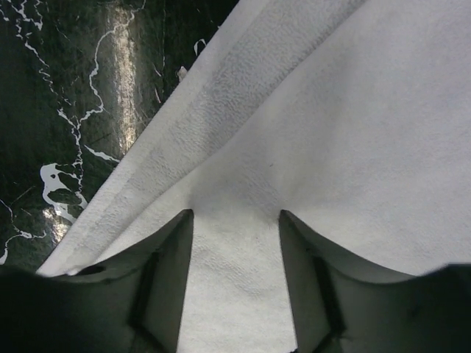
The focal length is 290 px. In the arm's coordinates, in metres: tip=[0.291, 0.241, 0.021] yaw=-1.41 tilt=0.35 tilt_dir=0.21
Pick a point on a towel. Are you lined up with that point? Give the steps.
Towel: at (324, 110)
Going straight down, the gripper lands at: (235, 208)
Offset right in the picture ≈ 0.041 m
Offset up in the picture ≈ 0.054 m
Picture right, in the arm's axes = (cos(yaw), sin(yaw)) = (cos(-1.41), sin(-1.41)) = (0.160, -0.987)
Picture up, in the arm's axes = (-sin(yaw), cos(yaw)) = (0.987, 0.160)
Move = offset right * picture right + offset up * picture up = 0.041 * (0.160, -0.987) + 0.054 * (0.987, 0.160) = (0.060, -0.032) m
New position = tip + move = (0.291, 0.241) + (0.060, -0.032) = (0.351, 0.209) m
Distance to move = sqrt(0.060^2 + (-0.032)^2) = 0.068 m
Lined up (within 0.02 m)? 0.068 >= 0.02, so no
